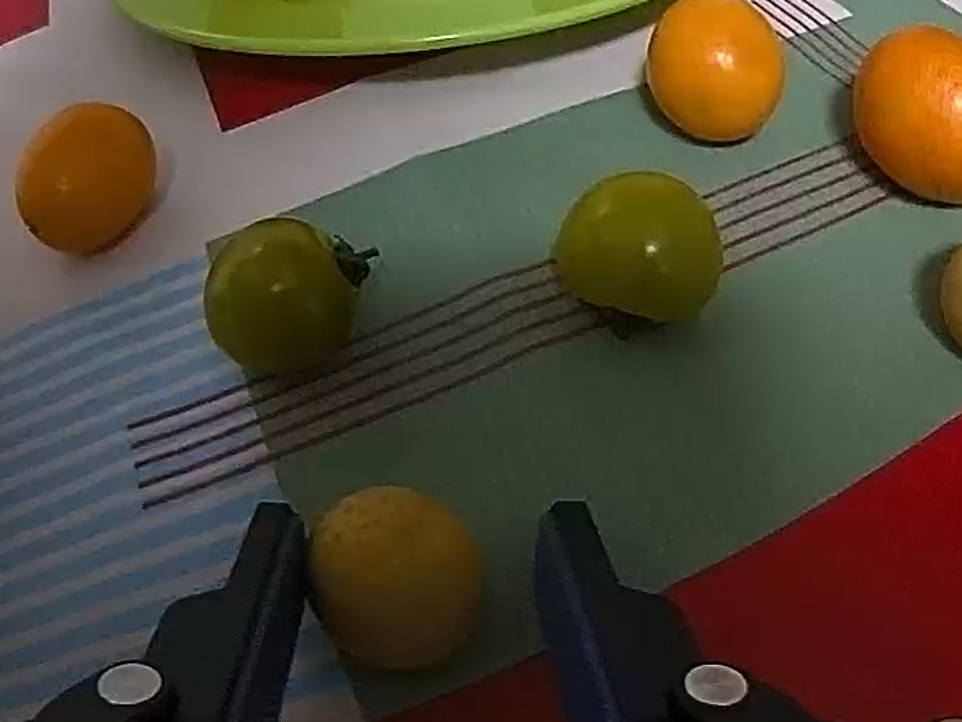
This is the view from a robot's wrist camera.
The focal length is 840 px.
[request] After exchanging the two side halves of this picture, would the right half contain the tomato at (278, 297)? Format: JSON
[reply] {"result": "yes"}
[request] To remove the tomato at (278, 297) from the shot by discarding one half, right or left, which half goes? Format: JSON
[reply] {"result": "left"}
